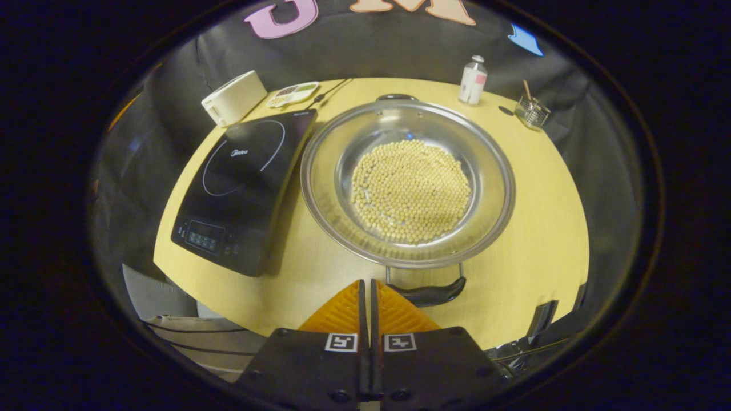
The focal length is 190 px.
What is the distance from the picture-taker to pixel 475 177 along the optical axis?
9.99 inches

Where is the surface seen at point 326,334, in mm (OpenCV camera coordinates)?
(-18, 65, 65)

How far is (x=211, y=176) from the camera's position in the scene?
239mm

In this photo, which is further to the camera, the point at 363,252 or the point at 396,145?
the point at 396,145

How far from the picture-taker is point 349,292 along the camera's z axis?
119 millimetres

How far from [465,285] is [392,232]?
133mm

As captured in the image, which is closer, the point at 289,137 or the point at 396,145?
the point at 289,137

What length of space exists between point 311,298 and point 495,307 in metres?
0.264

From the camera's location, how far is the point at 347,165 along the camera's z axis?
279mm

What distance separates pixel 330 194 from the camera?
0.235 metres

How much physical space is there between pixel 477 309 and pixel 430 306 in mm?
73

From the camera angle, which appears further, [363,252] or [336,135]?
[336,135]

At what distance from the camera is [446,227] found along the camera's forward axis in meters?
0.234

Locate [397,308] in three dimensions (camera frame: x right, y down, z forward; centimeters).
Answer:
(2.0, 7.0, 9.8)

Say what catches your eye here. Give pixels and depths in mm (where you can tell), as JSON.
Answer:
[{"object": "yellow table", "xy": [542, 228]}, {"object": "cooktop", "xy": [243, 188], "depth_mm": 226}]

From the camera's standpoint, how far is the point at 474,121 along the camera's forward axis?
1.125ft

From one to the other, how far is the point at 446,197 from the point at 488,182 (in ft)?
0.237

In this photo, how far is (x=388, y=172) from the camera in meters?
0.284
